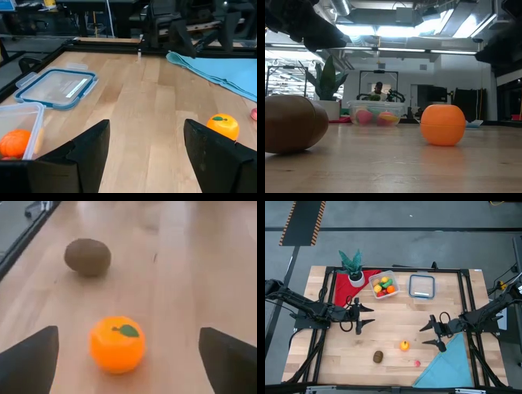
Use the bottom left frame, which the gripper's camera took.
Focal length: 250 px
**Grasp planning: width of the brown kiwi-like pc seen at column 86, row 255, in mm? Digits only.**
65

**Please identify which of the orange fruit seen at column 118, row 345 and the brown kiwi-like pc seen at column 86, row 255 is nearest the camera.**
orange fruit

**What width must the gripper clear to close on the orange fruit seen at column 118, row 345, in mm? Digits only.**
51

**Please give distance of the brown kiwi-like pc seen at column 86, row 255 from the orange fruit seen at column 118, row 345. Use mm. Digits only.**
160

